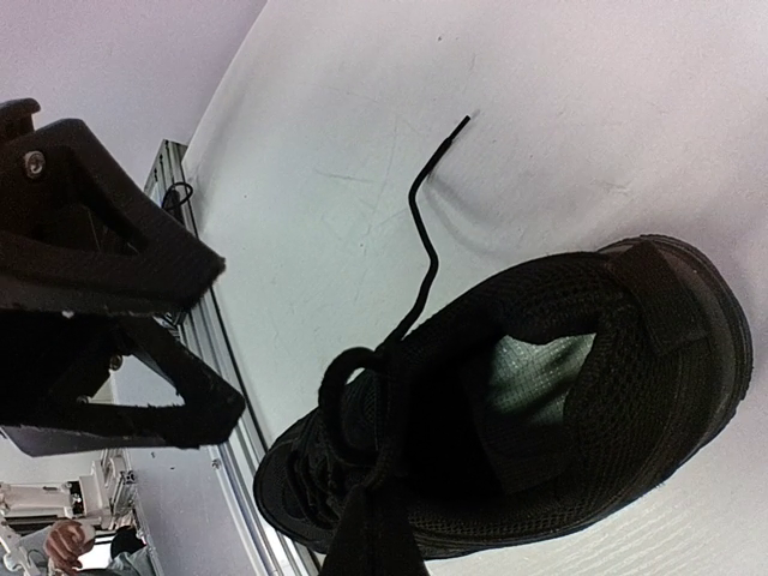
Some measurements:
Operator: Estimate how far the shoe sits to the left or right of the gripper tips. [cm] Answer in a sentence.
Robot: The left-right offset of the shoe with respect to the end effector is 5.9 cm right.
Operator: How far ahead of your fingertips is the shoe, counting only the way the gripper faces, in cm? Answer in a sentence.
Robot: Ignoring sideways offset, the shoe is ahead of the fingertips along the gripper's pointing direction by 3.9 cm.
